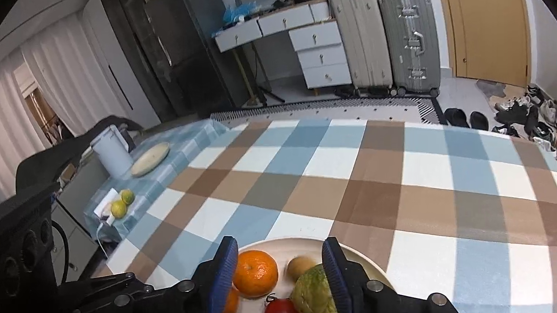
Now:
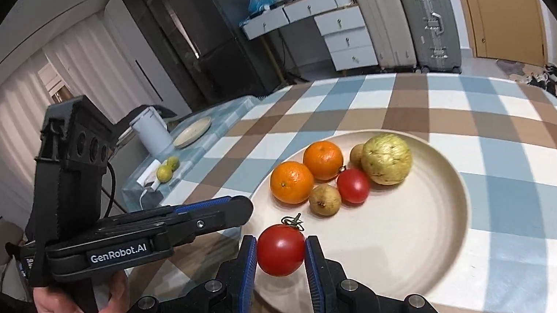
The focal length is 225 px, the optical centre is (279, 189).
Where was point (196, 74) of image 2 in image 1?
[166, 84]
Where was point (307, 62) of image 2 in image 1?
[279, 76]
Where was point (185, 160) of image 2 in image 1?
[140, 193]
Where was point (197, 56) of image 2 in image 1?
[170, 64]
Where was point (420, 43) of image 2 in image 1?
[397, 63]
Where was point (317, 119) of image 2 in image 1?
[265, 183]
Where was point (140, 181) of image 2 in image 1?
[97, 211]
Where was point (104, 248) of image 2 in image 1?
moved
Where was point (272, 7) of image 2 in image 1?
[246, 19]
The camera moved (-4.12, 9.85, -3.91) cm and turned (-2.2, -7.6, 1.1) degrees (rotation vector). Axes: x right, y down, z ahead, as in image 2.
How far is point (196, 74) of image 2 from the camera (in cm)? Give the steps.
Same point in image 1: (166, 84)
Lens distortion: too large to triangulate
Depth ≈ 233.7 cm
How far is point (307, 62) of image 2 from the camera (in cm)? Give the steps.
Same point in image 1: (279, 76)
Lens distortion: too large to triangulate
Depth ≈ 208.7 cm
